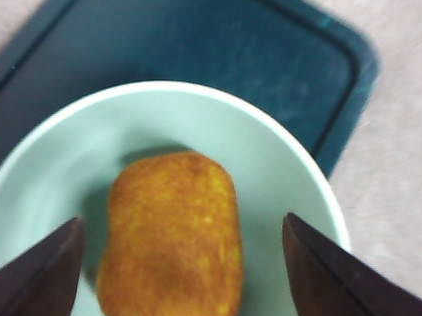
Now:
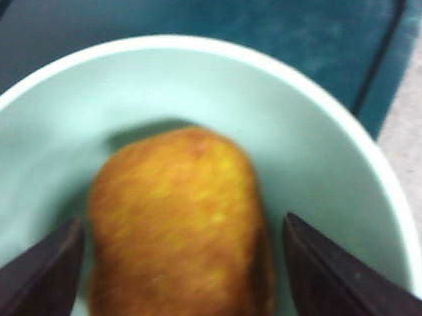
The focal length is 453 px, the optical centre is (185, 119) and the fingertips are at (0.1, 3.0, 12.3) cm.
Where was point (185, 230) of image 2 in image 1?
[182, 227]
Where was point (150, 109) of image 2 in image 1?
[156, 135]
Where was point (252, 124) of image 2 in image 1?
[236, 154]
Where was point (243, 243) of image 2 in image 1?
[225, 240]
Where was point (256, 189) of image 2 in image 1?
[236, 202]
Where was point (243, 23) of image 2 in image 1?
[232, 76]
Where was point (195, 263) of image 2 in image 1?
[188, 251]
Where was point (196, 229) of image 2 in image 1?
[191, 226]
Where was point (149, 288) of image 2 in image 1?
[152, 267]
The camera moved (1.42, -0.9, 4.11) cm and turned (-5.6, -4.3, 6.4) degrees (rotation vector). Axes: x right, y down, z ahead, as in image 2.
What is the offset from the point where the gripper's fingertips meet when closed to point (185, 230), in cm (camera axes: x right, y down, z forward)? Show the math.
Match in image 1: (182, 227)
Lens distortion: small
With the camera's turn undone = (182, 227) rotated by (5.6, 4.3, -6.4) degrees = (225, 179)
Parallax in y = 179 - 230 = -51 px
Pixels from centre = 179 - 119 = 60 px
Depth = (focal length · move down - pixels from centre · move ahead) / parallax = (453 · (-0.9) - 60 · 4.11) / (-51) = (-407.7 - 246.6) / (-51) = -654.3 / (-51) = 12.8 cm
Right of the camera = (x - centre x) · depth / focal length = (185 - 185) · 12.8 / 453 = 0.0 cm
Down from the camera = (y - centre y) · depth / focal length = (230 - 119) · 12.8 / 453 = 3.1 cm
Offset = (right, down, depth) - fingertips = (0.0, 3.1, 12.8) - (0.1, 3.0, 12.3) = (-0.1, 0.1, 0.5) cm
Between the fingers? yes
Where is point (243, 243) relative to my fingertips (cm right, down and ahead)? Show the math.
Match in image 1: (225, 240)
Lens distortion: small
With the camera's turn undone = (225, 240) rotated by (5.6, 4.3, -6.4) degrees = (269, 188)
Parallax in y = 188 - 243 = -55 px
Pixels from centre = 188 - 119 = 69 px
Depth = (focal length · move down - pixels from centre · move ahead) / parallax = (453 · (-0.9) - 69 · 4.11) / (-55) = (-407.7 - 283.59) / (-55) = -691.29 / (-55) = 12.6 cm
Right of the camera = (x - centre x) · depth / focal length = (243 - 185) · 12.6 / 453 = 1.6 cm
Down from the camera = (y - centre y) · depth / focal length = (243 - 119) · 12.6 / 453 = 3.4 cm
Offset = (right, down, depth) - fingertips = (1.6, 3.4, 12.6) - (0.1, 3.0, 12.3) = (1.5, 0.4, 0.3) cm
Between the fingers? yes
